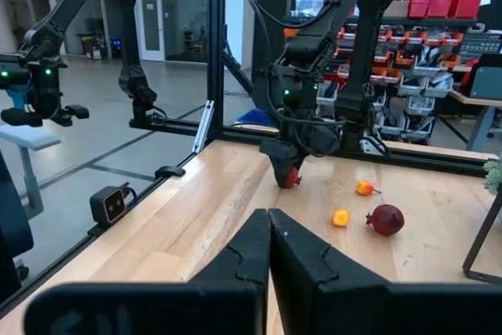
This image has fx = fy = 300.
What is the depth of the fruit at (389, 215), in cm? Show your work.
Real span ≈ 4.7 cm
Opposite edges: (375, 230), (397, 208)
Apparent span = sqrt((397 - 375)^2 + (230 - 208)^2) = 31 px
Distance = focal length * real span / apparent span = 300 * 4.7 / 31 = 45.5 cm
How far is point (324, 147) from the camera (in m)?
0.540
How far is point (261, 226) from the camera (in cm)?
8.8
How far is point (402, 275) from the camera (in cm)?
40.0
